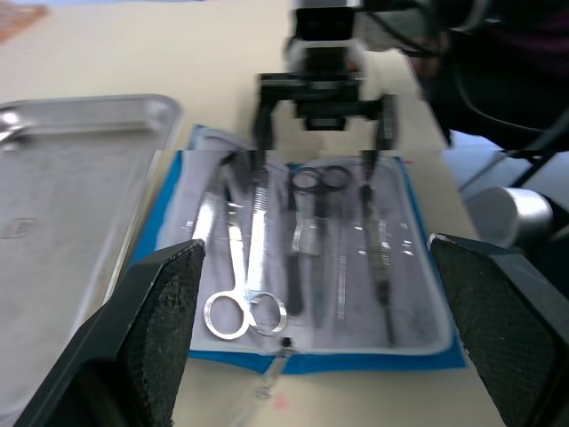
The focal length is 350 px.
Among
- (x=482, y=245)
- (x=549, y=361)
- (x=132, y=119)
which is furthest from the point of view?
(x=132, y=119)

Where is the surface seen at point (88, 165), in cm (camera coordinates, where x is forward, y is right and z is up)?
(30.7, -17.7, 4.2)

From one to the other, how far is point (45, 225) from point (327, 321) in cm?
22.2

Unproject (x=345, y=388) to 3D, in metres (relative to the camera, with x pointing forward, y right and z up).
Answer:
(0.172, 0.029, -0.087)

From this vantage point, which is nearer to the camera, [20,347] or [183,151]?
[20,347]

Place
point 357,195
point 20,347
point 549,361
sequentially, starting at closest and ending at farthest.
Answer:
1. point 549,361
2. point 20,347
3. point 357,195

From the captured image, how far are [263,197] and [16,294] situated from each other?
0.172 meters

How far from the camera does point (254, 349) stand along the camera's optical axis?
0.182 m

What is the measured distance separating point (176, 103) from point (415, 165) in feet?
0.773

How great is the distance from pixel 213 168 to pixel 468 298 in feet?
0.664

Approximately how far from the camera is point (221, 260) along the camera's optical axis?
21.1cm

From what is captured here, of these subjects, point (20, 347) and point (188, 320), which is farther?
point (20, 347)

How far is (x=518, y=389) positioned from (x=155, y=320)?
2.72 inches

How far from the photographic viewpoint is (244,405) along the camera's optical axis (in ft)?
0.553

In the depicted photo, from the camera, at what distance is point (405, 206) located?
0.820 feet

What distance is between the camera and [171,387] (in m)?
0.071

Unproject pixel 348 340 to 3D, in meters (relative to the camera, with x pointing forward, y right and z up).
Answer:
(0.185, 0.033, -0.068)

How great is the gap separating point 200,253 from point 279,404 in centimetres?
10.9

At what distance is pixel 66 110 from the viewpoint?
349mm

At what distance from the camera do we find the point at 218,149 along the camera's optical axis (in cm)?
26.8

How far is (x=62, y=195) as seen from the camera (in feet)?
0.928

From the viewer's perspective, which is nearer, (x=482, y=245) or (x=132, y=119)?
(x=482, y=245)

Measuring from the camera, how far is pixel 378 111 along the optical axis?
25.1 centimetres
